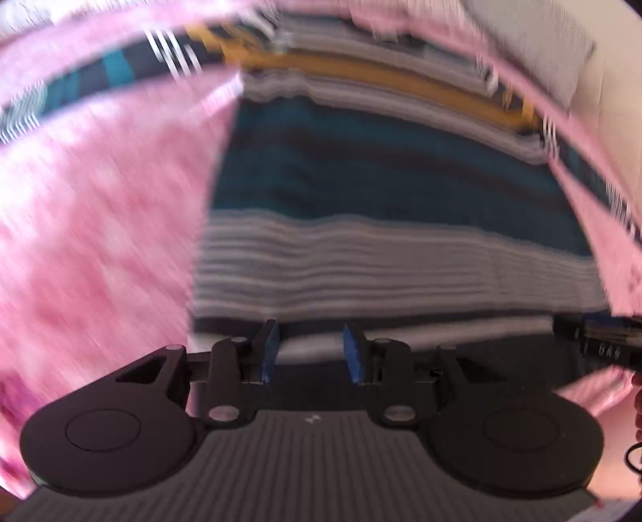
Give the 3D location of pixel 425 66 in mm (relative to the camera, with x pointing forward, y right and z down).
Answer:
(402, 180, -312)

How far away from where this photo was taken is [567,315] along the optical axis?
23.2cm

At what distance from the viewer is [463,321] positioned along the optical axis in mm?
200

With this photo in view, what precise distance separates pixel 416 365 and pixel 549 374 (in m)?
0.23

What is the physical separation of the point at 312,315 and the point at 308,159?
0.13 metres

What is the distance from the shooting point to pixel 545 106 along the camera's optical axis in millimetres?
503

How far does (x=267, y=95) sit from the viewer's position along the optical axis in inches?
10.60

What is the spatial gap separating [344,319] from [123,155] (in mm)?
228

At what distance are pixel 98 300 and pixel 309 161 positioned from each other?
0.616ft

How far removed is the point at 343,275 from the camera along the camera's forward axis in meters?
0.20

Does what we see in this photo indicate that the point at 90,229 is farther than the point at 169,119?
No

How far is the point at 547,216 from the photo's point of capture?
293mm

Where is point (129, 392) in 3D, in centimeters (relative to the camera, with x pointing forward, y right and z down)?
(6.0, -4.7, 3.5)

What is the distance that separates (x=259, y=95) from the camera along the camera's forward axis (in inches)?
10.55

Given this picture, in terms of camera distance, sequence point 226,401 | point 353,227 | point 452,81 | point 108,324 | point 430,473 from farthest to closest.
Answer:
1. point 452,81
2. point 353,227
3. point 108,324
4. point 226,401
5. point 430,473

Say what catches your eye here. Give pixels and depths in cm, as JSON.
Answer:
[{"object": "striped sweater", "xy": [381, 209], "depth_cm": 22.9}, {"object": "grey pillow", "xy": [533, 52], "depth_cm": 48.2}, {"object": "fluffy pink blanket", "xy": [92, 240], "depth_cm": 17.3}]

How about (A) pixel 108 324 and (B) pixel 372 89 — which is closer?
(A) pixel 108 324

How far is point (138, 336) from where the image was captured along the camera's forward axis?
154 mm
